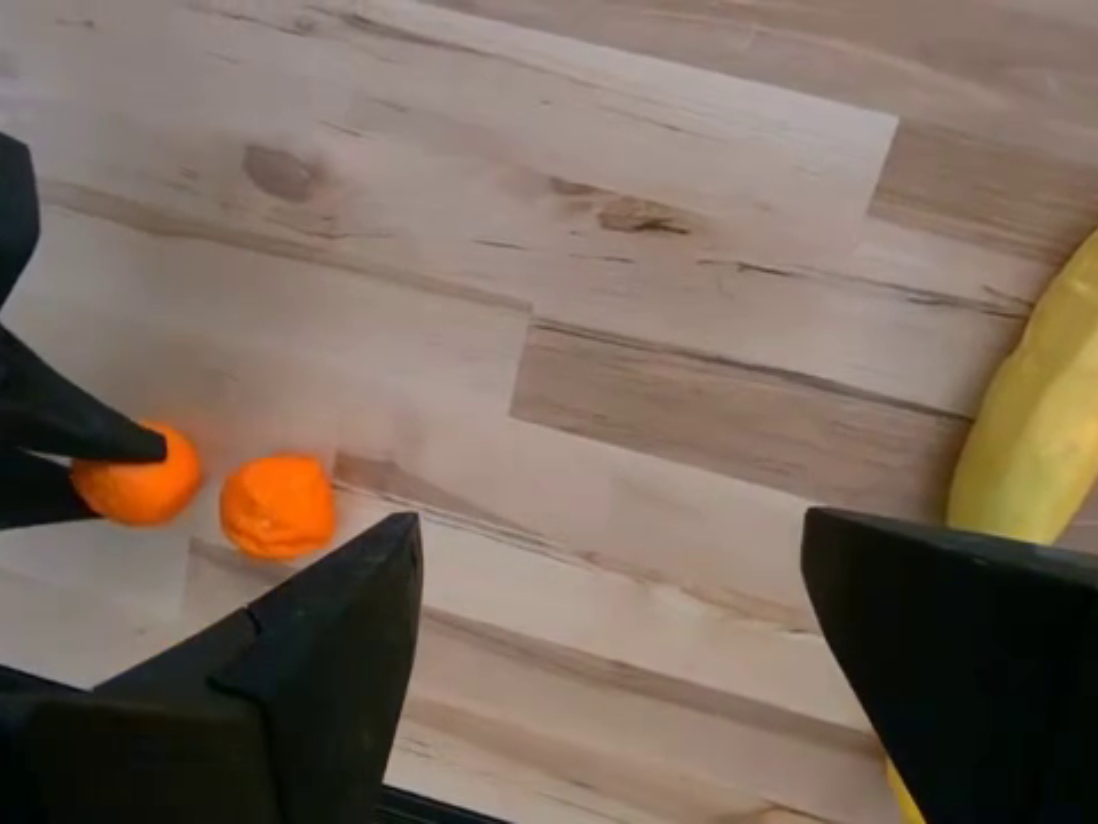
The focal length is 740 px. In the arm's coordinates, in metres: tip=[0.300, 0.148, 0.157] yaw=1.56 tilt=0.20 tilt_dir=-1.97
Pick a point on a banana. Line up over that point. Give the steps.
Banana: pixel (1083, 344)
Going straight down, the gripper lands at: (665, 339)
Gap right in the picture ≈ 0.126 m
Gap up in the picture ≈ 0.006 m
Picture right, in the arm's axes = (cos(yaw), sin(yaw)) = (cos(1.56), sin(1.56)) = (0.011, 1.000)
Picture up, in the arm's axes = (-sin(yaw), cos(yaw)) = (-1.000, 0.011)
Move = gap right × picture right + gap up × picture up = 0.126 × (0.011, 1.000) + 0.006 × (-1.000, 0.011) = (-0.005, 0.126) m
New position = tip + move = (0.300, 0.148) + (-0.005, 0.126) = (0.295, 0.274) m
Length of the move = √((-0.005)² + 0.126²) = 0.126 m
Already lined up (within 0.02 m)? 0.126 ≥ 0.02, so no
